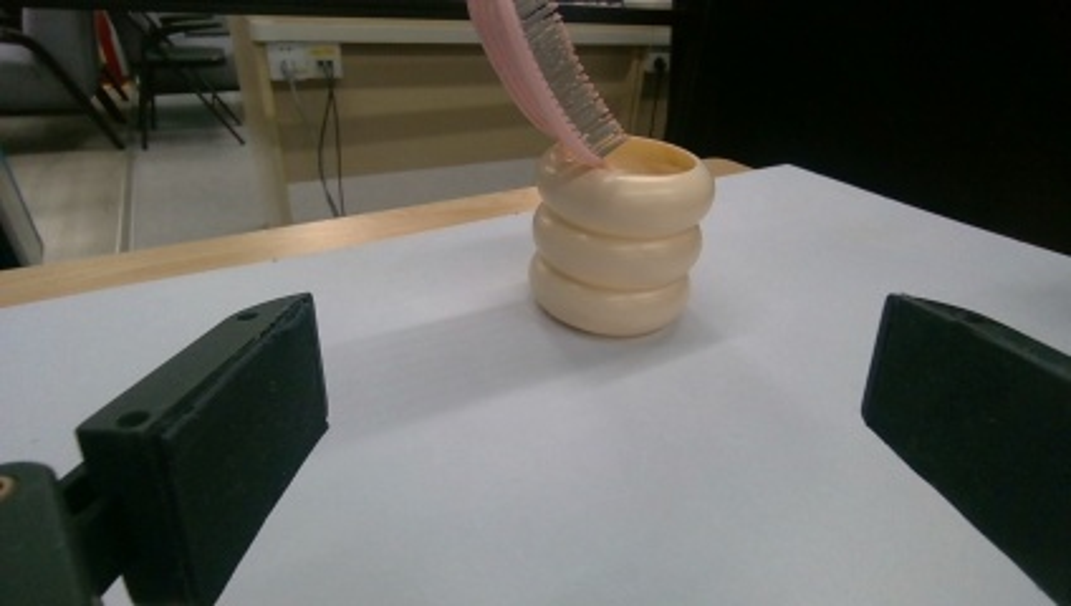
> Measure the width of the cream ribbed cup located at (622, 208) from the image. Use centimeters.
Best guess: 9.7 cm.
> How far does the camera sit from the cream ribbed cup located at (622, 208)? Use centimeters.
Somewhere near 28.5 cm.
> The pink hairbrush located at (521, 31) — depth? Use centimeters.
The camera is 23.9 cm from the pink hairbrush located at (521, 31).
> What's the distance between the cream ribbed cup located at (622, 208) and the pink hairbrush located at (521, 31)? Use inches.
That's roughly 3.9 in.
